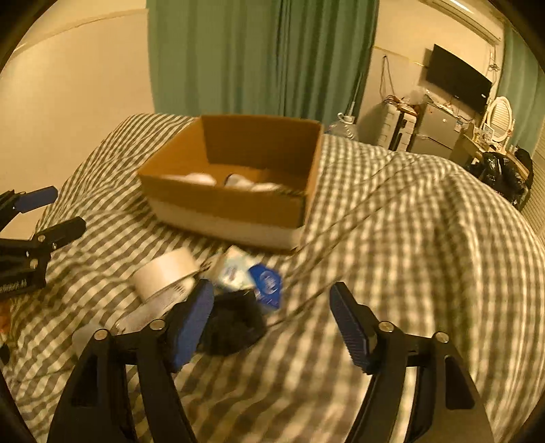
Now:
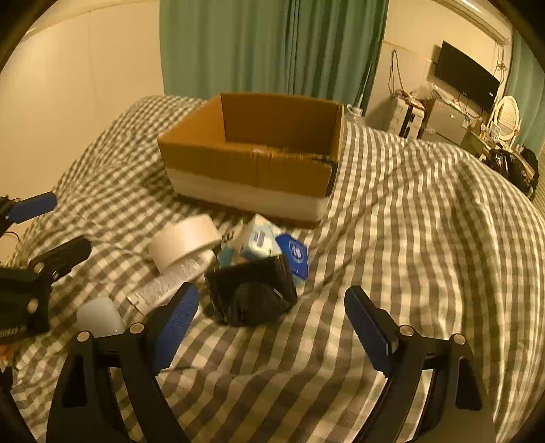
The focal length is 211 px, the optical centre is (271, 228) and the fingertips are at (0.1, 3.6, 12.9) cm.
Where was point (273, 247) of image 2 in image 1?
[245, 280]
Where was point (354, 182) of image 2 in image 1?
[335, 203]
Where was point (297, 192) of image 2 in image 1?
[270, 224]
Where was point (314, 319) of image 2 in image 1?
[278, 351]
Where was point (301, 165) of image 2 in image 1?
[270, 200]
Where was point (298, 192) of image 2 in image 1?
[270, 224]
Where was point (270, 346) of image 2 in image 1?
[238, 373]
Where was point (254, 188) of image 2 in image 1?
[230, 220]
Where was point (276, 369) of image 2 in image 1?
[241, 395]
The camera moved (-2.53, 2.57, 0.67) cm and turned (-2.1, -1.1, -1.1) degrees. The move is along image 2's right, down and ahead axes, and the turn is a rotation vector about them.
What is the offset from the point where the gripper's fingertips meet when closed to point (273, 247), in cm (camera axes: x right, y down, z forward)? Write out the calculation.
In image 1: (245, 280)
Lens distortion: small
Corrected for the turn = (245, 280) rotated by (2.1, 1.1, 1.1) degrees = (248, 271)
Parallax in x = 248 − 273 = -25 px
Pixels from centre = 248 − 271 = -23 px
Depth = (focal length × move right − pixels from centre × move ahead) ÷ parallax = (211 × (-2.53) − (-23) × 0.67) ÷ (-25) = (-533.83 − (-15.41)) ÷ (-25) = -518.42 ÷ (-25) = 20.7 cm
Right of the camera = (x − centre x) × depth ÷ focal length = (273 − 271) × 20.7 ÷ 211 = 0.2 cm
Down from the camera = (y − centre y) × depth ÷ focal length = (247 − 228) × 20.7 ÷ 211 = 1.9 cm
Offset = (right, down, depth) − fingertips = (0.2, 1.9, 20.7) − (0.1, 3.6, 12.9) = (0.1, -1.7, 7.8) cm
Between the fingers? no
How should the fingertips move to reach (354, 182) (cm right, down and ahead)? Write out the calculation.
In image 1: (335, 203)
Lens distortion: too large to triangulate
Estimated depth ≈ 32.2 cm
Right of the camera ≈ 13.6 cm
Down from the camera ≈ -7.6 cm
Offset = (right, down, depth) − fingertips = (13.6, -7.6, 32.2) − (0.1, 3.6, 12.9) = (13.5, -11.2, 19.3) cm
Between the fingers? no
